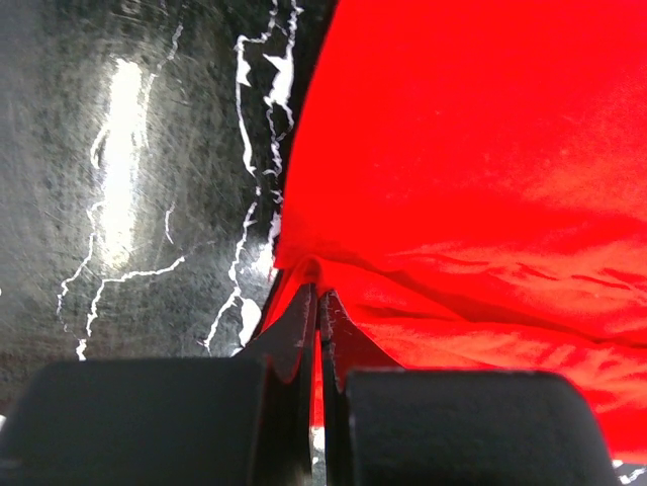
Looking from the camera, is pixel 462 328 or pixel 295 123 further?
pixel 462 328

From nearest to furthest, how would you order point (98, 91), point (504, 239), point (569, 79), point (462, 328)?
point (98, 91), point (569, 79), point (504, 239), point (462, 328)

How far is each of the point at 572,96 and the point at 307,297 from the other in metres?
0.13

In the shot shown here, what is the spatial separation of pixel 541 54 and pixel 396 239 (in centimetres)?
8.8

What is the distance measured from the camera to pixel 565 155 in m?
0.17

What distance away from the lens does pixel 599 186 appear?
18.0 centimetres

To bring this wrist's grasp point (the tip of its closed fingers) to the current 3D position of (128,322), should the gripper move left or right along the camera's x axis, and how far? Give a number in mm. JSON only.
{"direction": "left", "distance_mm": 80}

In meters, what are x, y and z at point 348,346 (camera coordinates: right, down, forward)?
(0.005, 0.023, 0.089)

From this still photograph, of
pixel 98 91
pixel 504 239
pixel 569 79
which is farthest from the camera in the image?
pixel 504 239

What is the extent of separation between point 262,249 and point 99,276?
63 mm

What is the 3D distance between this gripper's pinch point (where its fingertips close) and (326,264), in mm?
25

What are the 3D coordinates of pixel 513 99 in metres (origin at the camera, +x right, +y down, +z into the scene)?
(0.072, -0.056, 0.150)

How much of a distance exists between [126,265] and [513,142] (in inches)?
6.36

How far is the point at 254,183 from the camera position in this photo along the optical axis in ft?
0.47

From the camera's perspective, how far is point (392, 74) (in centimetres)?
13.6

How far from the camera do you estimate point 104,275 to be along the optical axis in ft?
0.50

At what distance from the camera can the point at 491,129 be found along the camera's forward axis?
156 millimetres

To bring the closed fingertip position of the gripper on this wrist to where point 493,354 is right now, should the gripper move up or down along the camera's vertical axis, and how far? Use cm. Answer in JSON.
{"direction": "down", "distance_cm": 4.2}

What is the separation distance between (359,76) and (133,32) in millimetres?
70

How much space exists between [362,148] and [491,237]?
78 millimetres

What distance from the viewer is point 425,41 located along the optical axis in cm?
13.1

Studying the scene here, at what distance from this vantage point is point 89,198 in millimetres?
135

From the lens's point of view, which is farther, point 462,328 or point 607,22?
point 462,328

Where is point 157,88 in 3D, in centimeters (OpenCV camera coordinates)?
(-5.2, -4.9, 12.2)

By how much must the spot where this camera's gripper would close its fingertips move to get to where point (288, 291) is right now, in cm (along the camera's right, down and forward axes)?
(-1.4, 0.0, 2.1)

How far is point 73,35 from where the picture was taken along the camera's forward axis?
111mm
